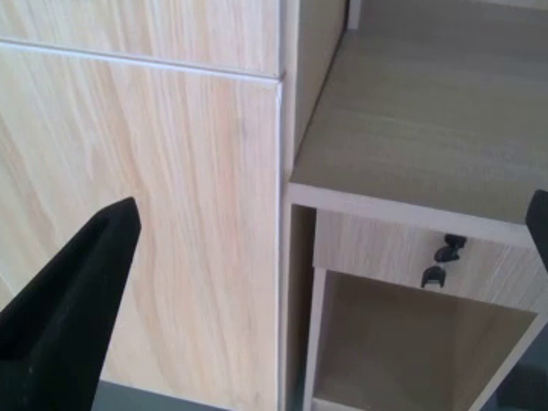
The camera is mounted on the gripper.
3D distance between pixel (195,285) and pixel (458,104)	39.3 cm
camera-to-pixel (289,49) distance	40.8 cm
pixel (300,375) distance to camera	95.3 cm
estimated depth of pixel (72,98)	48.8 cm
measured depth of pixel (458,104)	57.0 cm
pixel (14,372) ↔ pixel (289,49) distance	36.7 cm
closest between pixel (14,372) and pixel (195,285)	pixel (14,372)
